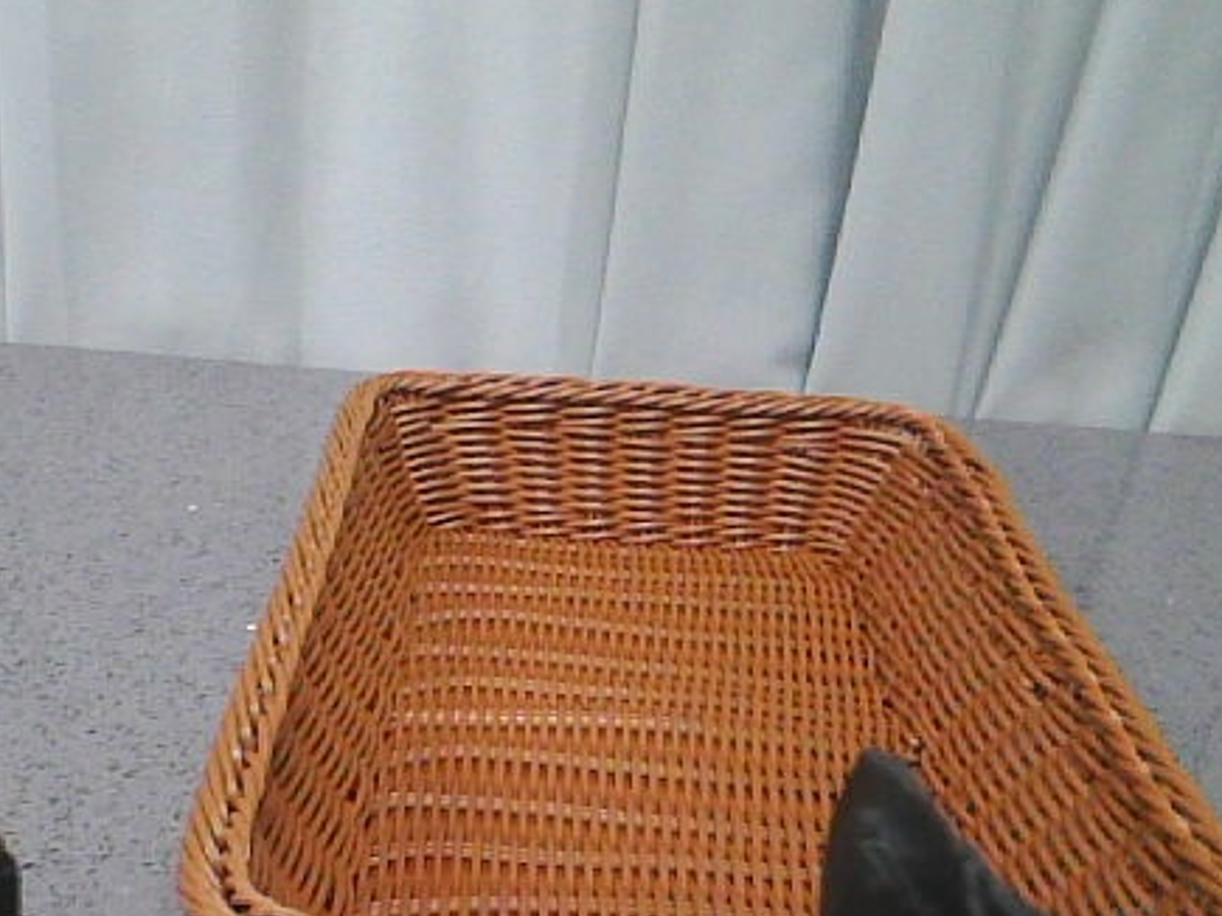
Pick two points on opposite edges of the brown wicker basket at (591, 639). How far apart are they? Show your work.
True size ≈ 24.3 cm
Edge pixels: (226, 717), (1188, 776)
Size in the image = √((1188 − 226)² + (776 − 717)²) = 964 px
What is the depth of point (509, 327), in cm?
74.4
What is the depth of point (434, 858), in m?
0.391
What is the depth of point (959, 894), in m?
0.091
